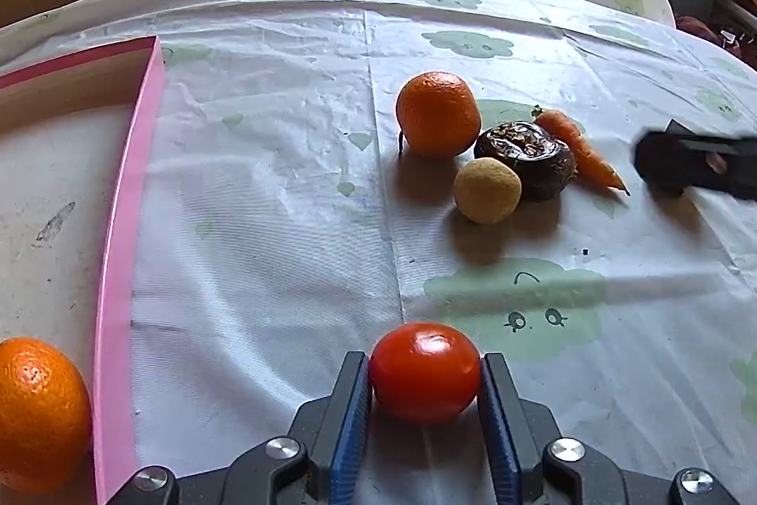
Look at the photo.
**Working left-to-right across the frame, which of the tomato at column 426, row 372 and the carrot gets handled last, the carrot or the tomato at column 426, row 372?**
the carrot

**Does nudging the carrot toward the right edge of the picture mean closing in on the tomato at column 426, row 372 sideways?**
no

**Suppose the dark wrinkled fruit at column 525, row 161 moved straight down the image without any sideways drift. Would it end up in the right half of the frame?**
yes

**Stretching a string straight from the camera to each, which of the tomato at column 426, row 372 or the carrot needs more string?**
the carrot

